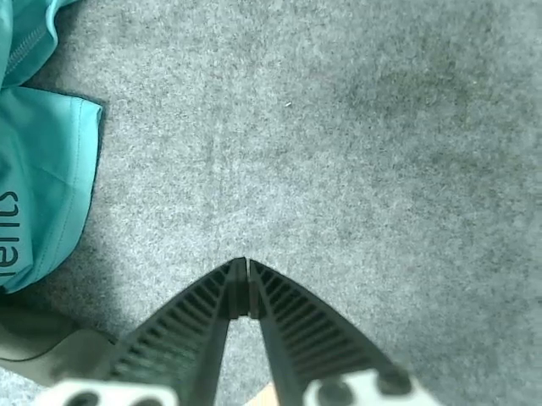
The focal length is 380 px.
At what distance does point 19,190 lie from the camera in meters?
0.193

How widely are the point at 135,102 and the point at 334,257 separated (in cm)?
13.5

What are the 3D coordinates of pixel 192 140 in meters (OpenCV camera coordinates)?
(-0.038, -0.031, 0.207)

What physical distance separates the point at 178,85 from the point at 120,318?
0.454 feet

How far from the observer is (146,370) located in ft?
0.266

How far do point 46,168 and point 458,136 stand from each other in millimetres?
218

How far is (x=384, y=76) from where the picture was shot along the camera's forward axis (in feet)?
0.630

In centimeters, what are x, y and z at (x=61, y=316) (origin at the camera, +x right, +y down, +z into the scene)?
(-11.1, 6.5, 21.2)

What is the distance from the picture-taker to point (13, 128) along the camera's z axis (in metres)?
0.194

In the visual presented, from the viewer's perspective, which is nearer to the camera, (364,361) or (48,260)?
(364,361)

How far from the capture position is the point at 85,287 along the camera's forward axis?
22.5 centimetres

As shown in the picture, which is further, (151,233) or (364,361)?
(151,233)

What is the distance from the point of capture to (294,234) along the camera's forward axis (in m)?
0.208

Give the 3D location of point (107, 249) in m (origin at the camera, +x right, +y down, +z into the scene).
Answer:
(-0.089, 0.029, 0.221)

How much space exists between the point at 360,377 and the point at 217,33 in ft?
0.558

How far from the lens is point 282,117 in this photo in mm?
195

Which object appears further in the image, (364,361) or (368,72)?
(368,72)

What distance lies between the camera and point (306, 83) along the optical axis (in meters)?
0.192

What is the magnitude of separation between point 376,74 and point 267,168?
72 millimetres

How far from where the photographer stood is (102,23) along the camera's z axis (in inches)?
7.54

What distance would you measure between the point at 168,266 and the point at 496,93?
0.645 ft
